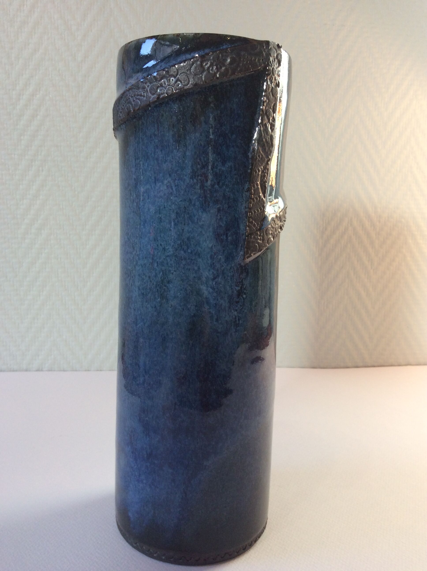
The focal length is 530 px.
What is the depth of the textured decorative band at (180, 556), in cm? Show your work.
Edge pixels: (117, 526), (265, 528)
Physical size ≈ 8.9 cm
Size in pixels = sqrt((265 - 117)^2 + (528 - 526)^2) = 148 px
Depth = focal length * physical size / size in pixels = 530 * 8.9 / 148 = 31.9 cm
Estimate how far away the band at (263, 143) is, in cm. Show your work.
Edge pixels: (249, 39), (249, 260)
Physical size ≈ 12.1 cm
Size in pixels = 260 - 39 = 221 px
Depth = focal length * physical size / size in pixels = 530 * 12.1 / 221 = 29.0 cm
